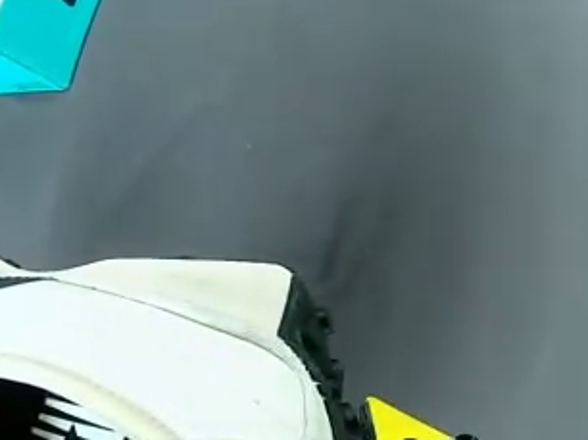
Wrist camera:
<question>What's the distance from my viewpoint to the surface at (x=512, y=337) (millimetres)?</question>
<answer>329 millimetres.</answer>
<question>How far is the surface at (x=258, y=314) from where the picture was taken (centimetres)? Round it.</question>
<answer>11 centimetres.</answer>
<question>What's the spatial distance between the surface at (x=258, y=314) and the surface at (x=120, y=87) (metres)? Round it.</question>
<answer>0.36 metres.</answer>
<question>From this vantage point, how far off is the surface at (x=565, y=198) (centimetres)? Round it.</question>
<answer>33 centimetres.</answer>
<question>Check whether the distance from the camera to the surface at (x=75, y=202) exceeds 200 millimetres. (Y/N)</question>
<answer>Y.</answer>
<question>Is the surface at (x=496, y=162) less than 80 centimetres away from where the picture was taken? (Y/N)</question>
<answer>Y.</answer>
